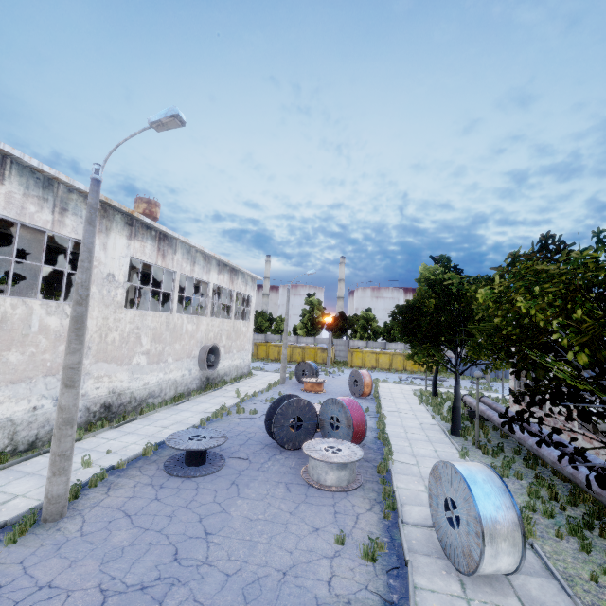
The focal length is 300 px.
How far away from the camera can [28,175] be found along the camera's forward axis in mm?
10477

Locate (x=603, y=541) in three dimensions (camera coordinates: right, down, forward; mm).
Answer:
(7689, 6091, 7750)

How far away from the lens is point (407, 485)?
10.0 metres

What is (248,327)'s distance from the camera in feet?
98.5

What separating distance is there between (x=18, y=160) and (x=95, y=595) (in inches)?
485

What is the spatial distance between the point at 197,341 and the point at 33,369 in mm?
10553

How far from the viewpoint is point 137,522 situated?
24.3ft

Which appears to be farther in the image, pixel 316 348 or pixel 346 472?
pixel 316 348

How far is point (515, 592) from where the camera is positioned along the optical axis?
19.7 ft

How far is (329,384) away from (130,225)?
20.5 m

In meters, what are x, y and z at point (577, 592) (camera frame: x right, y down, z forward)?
(5.51, 5.81, 6.09)

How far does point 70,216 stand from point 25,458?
347 inches

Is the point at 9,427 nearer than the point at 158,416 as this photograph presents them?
Yes

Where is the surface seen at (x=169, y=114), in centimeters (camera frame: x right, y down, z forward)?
(-335, -473, 758)

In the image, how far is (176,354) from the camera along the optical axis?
1894cm

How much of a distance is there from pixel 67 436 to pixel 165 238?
1243 centimetres

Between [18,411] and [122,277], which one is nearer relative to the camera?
[18,411]

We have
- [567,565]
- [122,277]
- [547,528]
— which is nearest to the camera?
[567,565]

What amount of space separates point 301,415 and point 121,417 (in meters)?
8.67

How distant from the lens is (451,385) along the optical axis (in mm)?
30000

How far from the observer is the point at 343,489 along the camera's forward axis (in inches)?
373

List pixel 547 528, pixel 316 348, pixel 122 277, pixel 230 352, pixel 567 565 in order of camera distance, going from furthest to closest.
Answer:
1. pixel 316 348
2. pixel 230 352
3. pixel 122 277
4. pixel 547 528
5. pixel 567 565

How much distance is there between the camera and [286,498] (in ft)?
28.9
